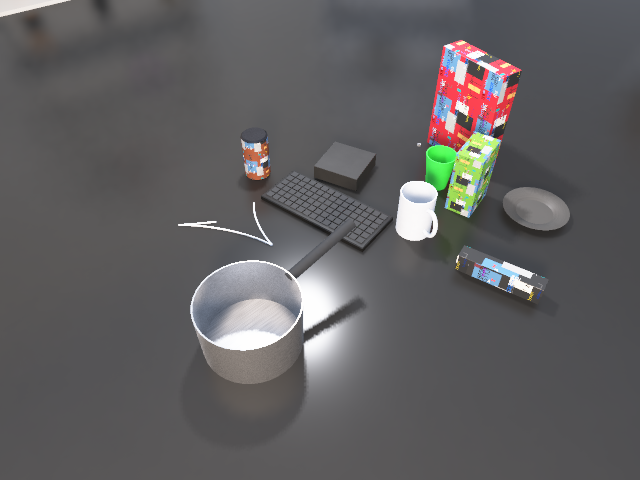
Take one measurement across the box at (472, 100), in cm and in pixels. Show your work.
Physical size ≈ 19.7 cm
Opposite edges: (436, 89), (509, 111)
Size in pixels = √((509 − 436)² + (111 − 89)²) = 76 px
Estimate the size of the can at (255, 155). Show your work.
Physical size ≈ 13.0 cm
Opposite edges: (253, 127), (258, 179)
Size in pixels = √((258 − 253)² + (179 − 127)²) = 52 px
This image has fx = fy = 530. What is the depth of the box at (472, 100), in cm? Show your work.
Depth = focal length × physical size ÷ size in pixels = 530 × 19.7 ÷ 76 = 137.4 cm
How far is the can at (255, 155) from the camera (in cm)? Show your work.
Depth = focal length × physical size ÷ size in pixels = 530 × 13.0 ÷ 52 = 132.5 cm
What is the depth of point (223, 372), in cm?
94.0
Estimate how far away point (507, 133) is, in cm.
150.2
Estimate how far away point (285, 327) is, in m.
1.03
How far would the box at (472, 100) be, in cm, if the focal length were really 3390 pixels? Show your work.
Depth = focal length × physical size ÷ size in pixels = 3390 × 19.7 ÷ 76 = 878.7 cm
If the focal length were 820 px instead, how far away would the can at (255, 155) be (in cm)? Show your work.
Depth = focal length × physical size ÷ size in pixels = 820 × 13.0 ÷ 52 = 205.0 cm
